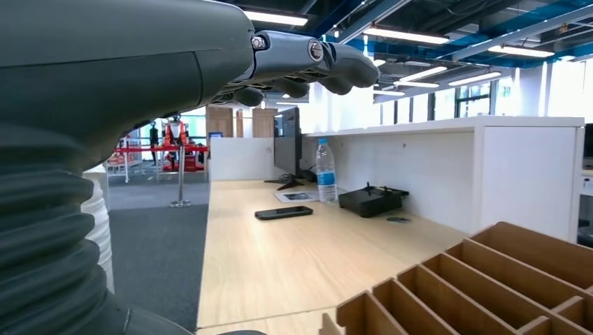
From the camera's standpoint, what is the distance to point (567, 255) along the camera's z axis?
0.20 m
